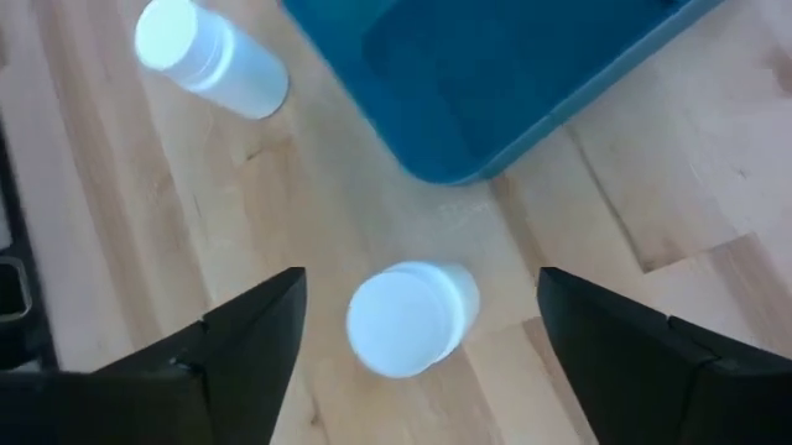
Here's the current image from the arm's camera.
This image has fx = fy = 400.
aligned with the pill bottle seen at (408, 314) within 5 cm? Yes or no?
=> Yes
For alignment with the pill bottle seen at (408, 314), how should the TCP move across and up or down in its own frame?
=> 0.5 cm to the left / 2.1 cm down
